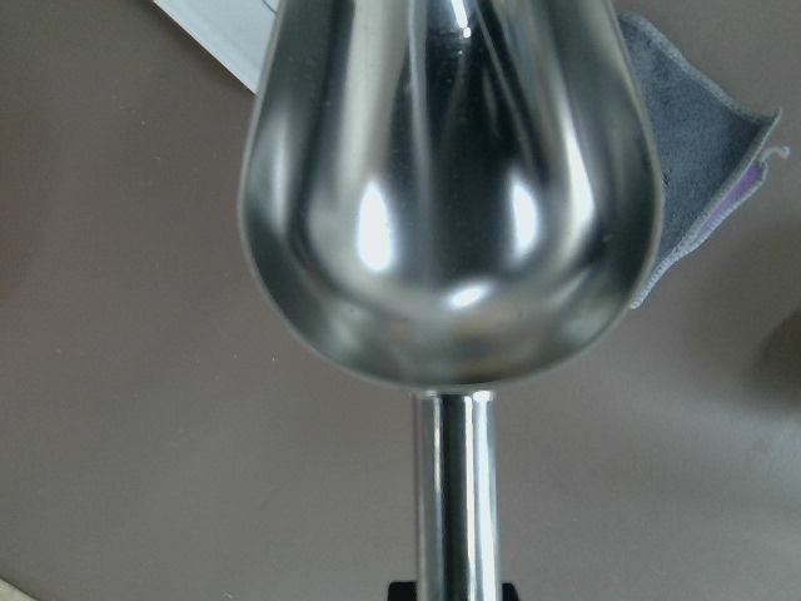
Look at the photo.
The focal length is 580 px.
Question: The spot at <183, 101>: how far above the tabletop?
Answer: 0.0 cm

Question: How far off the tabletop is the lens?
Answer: 33.4 cm

